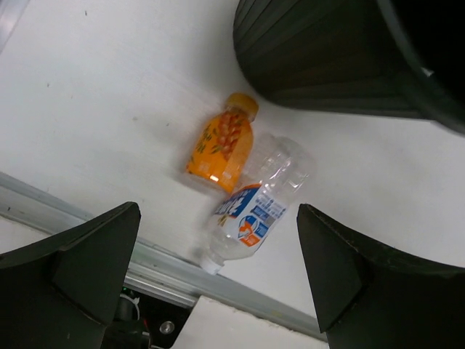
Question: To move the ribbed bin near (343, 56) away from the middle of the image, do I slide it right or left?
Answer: right

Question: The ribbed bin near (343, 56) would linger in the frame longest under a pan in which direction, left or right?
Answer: right

